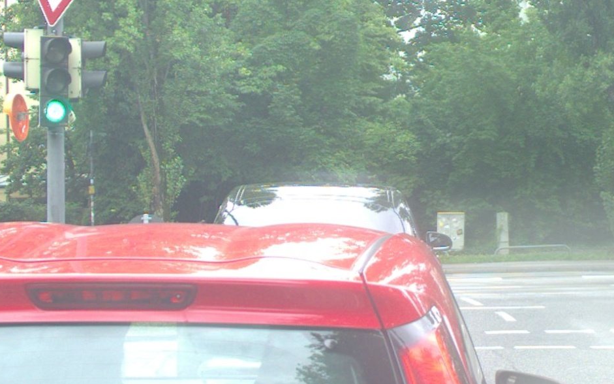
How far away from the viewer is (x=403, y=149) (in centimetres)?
5983

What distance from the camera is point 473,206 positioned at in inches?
2343

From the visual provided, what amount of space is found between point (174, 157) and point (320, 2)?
28.6ft

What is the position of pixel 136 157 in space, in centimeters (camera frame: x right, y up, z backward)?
(-452, 90, -5980)

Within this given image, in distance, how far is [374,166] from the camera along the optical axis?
59333mm

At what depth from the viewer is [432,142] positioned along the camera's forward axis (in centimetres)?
6000

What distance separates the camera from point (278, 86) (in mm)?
58011

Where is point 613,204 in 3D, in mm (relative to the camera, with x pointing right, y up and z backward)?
(8417, -336, -61121)

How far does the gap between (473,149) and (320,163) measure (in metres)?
4.10

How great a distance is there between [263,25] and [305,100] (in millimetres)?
3575

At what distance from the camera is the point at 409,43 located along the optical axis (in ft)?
244

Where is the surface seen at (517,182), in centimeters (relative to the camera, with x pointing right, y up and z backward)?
(581, 26, -6166)

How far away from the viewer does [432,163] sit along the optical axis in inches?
2365

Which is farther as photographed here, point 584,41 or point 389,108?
point 389,108

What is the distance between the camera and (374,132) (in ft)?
196

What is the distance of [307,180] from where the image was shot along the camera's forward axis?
59.4 m

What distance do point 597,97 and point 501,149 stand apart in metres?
8.82

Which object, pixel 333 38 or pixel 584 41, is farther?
pixel 333 38

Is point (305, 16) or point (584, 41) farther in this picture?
point (305, 16)

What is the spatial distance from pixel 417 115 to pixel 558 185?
4702 millimetres

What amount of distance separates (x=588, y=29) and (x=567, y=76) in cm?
118
